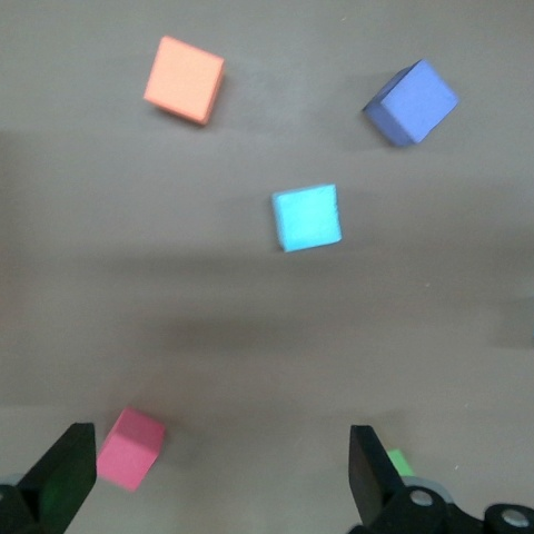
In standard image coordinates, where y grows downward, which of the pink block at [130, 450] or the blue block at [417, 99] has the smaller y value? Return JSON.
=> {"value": "the blue block"}
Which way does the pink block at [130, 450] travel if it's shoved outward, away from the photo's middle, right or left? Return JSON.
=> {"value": "left"}
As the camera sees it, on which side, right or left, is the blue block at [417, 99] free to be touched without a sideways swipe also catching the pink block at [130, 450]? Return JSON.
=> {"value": "right"}
